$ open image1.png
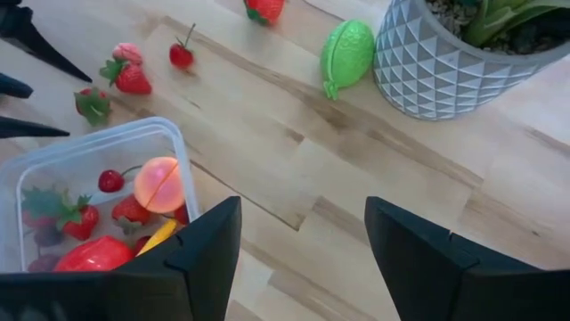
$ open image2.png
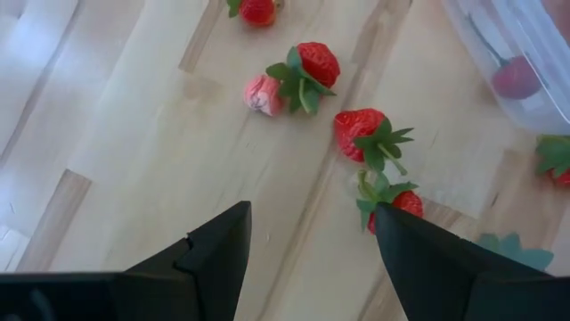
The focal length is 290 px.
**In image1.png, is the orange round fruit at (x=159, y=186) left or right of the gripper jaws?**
left

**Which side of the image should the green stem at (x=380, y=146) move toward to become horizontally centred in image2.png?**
left

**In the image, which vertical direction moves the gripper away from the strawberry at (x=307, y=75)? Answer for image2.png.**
down

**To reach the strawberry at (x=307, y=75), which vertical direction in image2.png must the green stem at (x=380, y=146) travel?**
up

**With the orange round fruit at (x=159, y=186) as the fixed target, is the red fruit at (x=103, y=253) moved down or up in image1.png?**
up

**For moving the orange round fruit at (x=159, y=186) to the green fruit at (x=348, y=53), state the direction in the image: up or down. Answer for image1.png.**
up

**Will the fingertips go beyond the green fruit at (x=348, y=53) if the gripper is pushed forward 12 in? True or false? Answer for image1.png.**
true

